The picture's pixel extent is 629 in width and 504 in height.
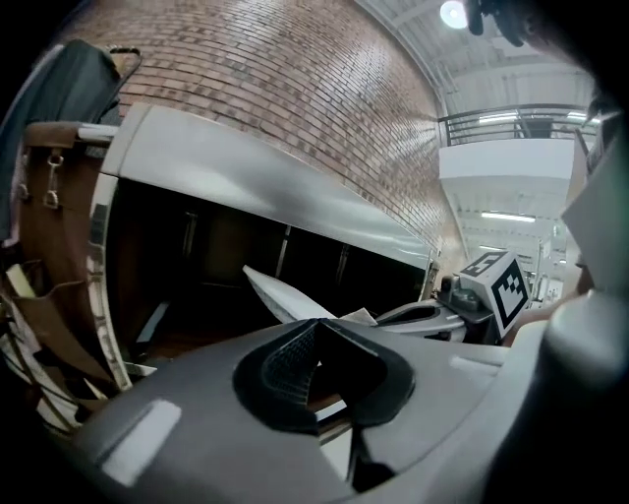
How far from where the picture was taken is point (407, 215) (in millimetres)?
1305

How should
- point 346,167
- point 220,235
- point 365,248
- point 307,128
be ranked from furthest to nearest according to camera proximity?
1. point 346,167
2. point 307,128
3. point 220,235
4. point 365,248

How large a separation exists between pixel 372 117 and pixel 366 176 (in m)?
0.55

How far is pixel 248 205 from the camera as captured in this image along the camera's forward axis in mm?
139

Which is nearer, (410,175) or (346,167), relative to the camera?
(346,167)

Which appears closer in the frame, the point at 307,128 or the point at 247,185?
the point at 247,185

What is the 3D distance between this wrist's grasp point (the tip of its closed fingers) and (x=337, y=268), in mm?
719

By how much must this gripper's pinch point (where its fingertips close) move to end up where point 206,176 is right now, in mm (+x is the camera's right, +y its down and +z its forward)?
(-108, -121, 3)

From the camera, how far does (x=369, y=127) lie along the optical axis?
889 mm

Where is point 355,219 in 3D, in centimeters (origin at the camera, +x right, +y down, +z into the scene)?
(6.3, -4.7, 22.0)

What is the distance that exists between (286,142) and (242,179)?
67.6 cm

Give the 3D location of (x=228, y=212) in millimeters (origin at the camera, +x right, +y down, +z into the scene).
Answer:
(-313, -136, 490)

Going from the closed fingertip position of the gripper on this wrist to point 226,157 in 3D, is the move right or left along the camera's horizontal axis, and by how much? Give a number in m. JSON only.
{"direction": "left", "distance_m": 0.093}

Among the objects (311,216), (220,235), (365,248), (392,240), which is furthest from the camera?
(220,235)

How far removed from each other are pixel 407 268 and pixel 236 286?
67.3cm

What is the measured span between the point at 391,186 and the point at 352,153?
1.609 ft

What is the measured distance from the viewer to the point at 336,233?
206mm

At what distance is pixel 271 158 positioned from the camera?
141 millimetres

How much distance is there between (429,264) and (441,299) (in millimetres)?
418

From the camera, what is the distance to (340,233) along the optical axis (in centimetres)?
21.1

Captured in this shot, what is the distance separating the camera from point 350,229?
0.22 metres

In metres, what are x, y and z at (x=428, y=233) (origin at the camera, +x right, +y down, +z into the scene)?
(1.510, -0.208, 1.686)

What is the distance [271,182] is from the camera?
0.481 ft

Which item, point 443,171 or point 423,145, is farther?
point 443,171

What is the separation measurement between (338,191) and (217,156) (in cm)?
15.0

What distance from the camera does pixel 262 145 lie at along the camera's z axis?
0.433 feet

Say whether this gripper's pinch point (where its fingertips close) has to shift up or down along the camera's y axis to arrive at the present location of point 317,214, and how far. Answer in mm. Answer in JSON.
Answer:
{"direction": "up", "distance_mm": 98}
